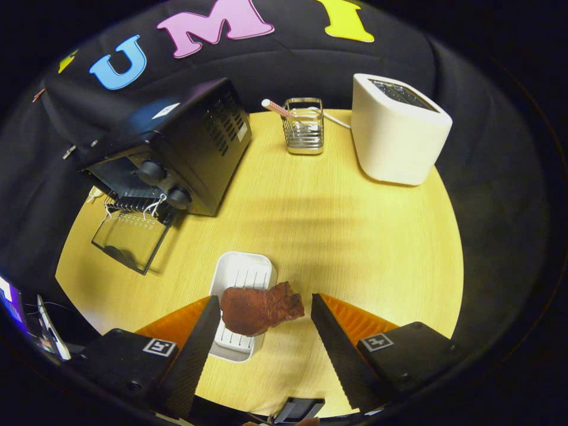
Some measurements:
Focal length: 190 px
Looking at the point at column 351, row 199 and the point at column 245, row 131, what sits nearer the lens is the point at column 351, row 199.
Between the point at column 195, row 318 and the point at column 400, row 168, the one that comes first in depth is the point at column 195, row 318.
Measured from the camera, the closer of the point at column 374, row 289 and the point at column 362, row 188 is the point at column 374, row 289.
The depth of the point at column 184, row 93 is 0.233 m.
